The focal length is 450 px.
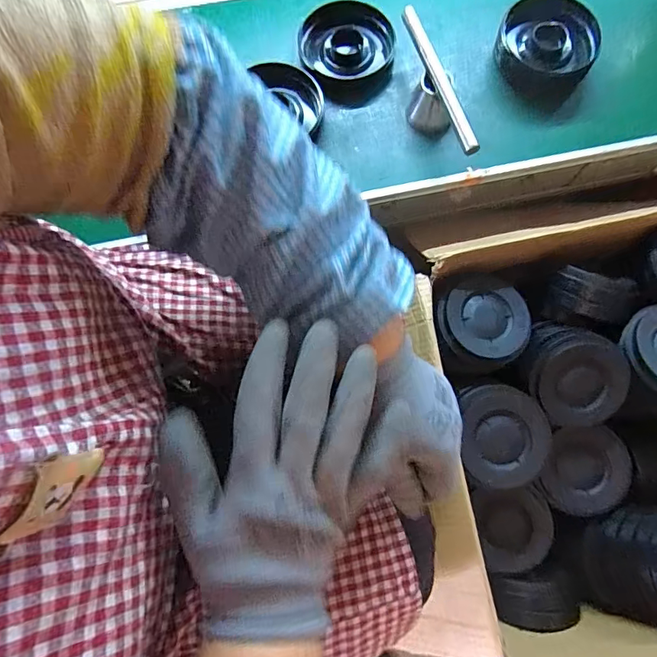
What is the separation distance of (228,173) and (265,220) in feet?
0.102

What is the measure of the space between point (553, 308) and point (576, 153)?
19.9 cm

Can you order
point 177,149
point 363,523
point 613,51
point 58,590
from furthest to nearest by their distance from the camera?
point 613,51, point 363,523, point 177,149, point 58,590

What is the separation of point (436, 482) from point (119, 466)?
204mm

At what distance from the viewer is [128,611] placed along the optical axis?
0.775 feet

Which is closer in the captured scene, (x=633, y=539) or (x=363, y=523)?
(x=363, y=523)

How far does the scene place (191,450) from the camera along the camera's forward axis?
0.833 feet

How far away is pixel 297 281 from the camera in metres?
0.266

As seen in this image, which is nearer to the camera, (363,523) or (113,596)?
(113,596)

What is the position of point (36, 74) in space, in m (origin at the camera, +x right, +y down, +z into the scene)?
(-0.116, -0.102, 0.182)

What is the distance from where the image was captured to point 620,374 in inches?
20.77

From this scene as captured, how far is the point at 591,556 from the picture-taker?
22.10 inches

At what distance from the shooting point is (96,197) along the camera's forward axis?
0.773ft

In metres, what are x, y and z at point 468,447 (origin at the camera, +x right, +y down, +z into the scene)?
(0.169, 0.141, 0.540)

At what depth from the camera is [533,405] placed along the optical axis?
532mm

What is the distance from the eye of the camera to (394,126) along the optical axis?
0.550 meters

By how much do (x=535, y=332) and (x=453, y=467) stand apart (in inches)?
13.88

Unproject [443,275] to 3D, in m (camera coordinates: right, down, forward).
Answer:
(0.151, -0.070, 0.576)

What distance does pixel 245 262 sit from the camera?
0.267 metres

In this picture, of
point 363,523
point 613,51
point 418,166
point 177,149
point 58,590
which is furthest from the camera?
point 613,51

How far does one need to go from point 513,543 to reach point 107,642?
507mm

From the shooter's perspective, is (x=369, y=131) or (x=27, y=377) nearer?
(x=27, y=377)

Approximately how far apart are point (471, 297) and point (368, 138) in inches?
9.52
